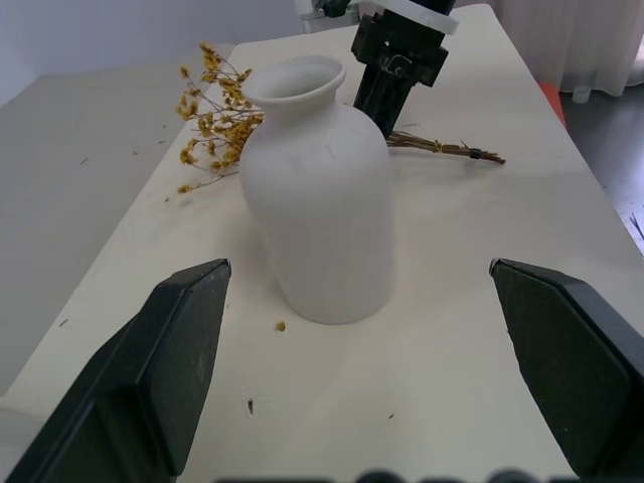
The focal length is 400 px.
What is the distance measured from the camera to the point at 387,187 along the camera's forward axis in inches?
8.02

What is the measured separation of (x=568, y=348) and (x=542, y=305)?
0.035ft

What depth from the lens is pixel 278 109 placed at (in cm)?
17.1

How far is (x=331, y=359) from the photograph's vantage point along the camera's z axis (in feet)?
0.72

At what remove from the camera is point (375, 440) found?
18.5 centimetres

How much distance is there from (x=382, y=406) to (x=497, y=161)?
0.22 meters

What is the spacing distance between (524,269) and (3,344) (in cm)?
33.1

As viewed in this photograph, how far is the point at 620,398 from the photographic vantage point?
60 millimetres

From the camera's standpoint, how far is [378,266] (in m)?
0.23

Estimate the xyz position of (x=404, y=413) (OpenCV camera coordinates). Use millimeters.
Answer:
(40, 82, 191)

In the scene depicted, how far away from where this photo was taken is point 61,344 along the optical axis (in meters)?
0.26

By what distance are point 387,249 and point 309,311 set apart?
0.06m

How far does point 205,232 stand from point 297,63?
0.562ft

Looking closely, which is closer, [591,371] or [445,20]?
[591,371]

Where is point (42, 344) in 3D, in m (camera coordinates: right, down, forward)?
(-0.189, 0.069, 0.265)

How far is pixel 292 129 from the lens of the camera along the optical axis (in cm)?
17.5

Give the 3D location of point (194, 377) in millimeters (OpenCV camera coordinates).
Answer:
(-25, 26, 77)

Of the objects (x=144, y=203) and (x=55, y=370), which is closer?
(x=55, y=370)

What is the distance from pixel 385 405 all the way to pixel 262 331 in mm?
86

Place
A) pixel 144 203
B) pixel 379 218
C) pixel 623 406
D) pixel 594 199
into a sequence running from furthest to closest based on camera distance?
pixel 144 203 → pixel 594 199 → pixel 379 218 → pixel 623 406

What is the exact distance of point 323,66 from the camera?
7.35 inches

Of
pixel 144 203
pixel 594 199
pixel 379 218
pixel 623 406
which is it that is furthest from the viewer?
pixel 144 203
